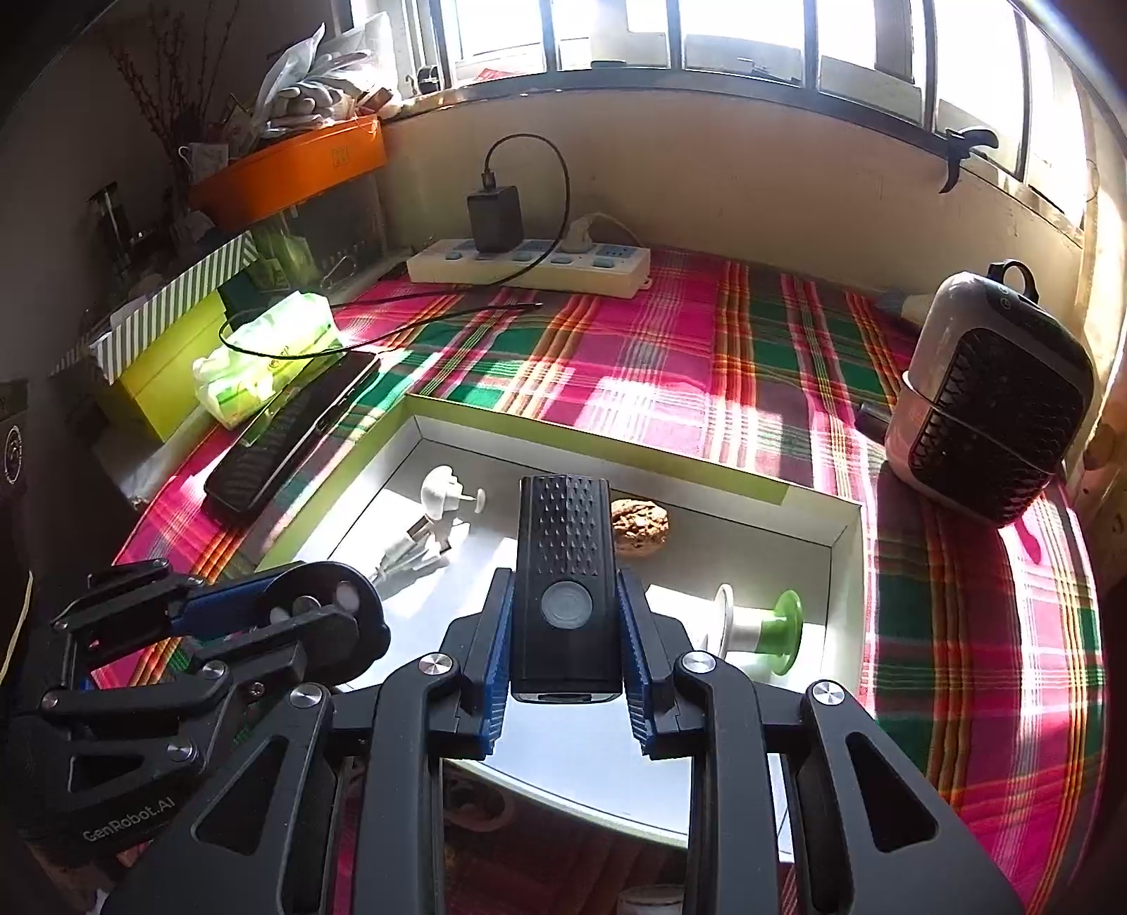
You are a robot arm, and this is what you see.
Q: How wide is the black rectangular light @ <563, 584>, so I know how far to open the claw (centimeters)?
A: 2.6
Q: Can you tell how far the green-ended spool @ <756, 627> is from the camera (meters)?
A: 0.133
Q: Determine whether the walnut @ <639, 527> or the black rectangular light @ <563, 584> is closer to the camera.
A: black rectangular light
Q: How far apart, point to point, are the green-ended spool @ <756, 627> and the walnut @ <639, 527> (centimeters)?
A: 6.4
